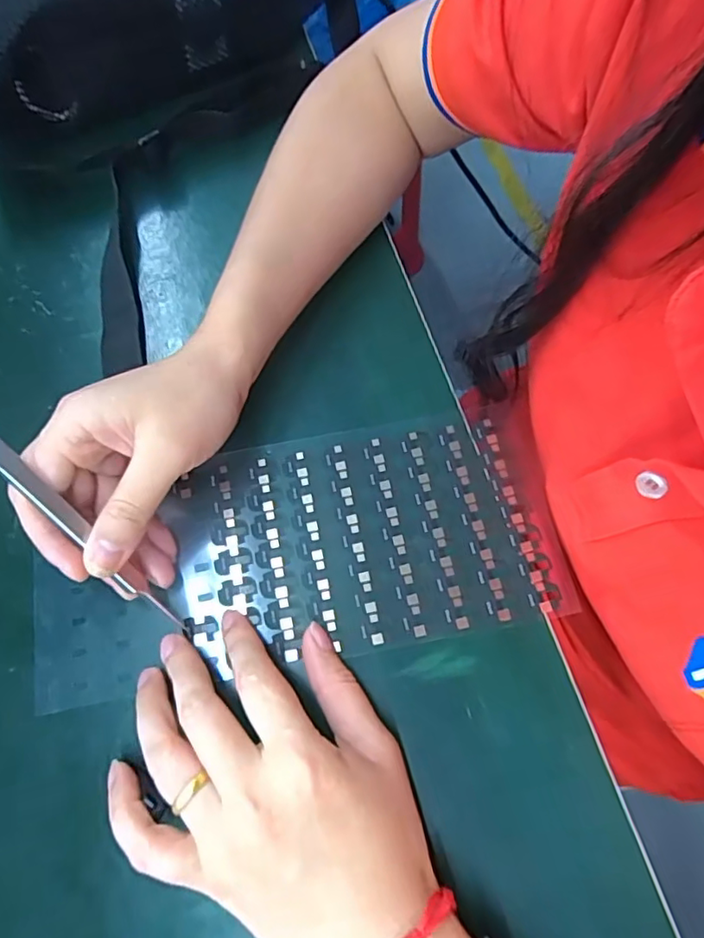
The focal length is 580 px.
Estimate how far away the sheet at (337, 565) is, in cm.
29.5
